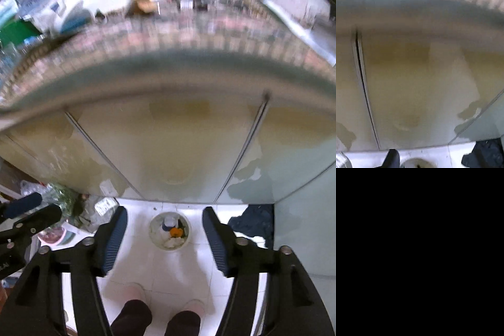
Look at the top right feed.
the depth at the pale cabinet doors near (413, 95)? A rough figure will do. 14 inches
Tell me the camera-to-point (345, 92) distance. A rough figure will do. 12 inches
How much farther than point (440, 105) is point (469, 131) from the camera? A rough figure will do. 9 inches
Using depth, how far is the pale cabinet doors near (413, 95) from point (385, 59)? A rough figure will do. 5 inches
